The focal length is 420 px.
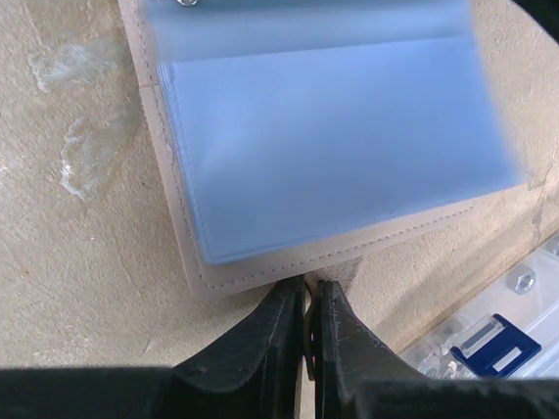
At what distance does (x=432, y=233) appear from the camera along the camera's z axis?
16.9 cm

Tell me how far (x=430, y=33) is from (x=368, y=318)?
111 millimetres

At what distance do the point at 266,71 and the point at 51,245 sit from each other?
0.07m

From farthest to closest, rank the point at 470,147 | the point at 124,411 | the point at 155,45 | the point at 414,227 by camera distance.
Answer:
the point at 414,227 → the point at 470,147 → the point at 155,45 → the point at 124,411

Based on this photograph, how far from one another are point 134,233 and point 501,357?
0.14 metres

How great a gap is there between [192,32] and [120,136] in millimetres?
32

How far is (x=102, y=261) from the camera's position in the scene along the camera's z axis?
0.414 ft

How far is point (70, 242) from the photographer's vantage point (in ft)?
0.40

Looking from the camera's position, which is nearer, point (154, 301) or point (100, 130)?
point (100, 130)

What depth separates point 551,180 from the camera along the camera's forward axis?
7.29 inches

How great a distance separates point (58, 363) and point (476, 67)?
160 millimetres

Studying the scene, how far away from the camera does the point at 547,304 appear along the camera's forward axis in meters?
0.17

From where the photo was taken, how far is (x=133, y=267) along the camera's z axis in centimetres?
13.0

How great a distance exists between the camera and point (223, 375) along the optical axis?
0.07m

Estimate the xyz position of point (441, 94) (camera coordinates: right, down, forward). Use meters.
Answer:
(0.051, -0.036, 0.128)

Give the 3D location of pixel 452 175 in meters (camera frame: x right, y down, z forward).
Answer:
(0.057, -0.011, 0.132)

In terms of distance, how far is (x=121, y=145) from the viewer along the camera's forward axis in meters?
0.12

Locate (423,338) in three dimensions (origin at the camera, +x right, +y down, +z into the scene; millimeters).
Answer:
(68, 61, 191)

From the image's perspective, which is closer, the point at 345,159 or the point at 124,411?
the point at 124,411

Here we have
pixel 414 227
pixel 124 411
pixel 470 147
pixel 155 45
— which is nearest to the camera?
pixel 124 411

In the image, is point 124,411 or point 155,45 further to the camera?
point 155,45

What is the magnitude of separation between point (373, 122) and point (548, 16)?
0.07 metres

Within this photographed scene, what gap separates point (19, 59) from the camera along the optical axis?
0.338 ft
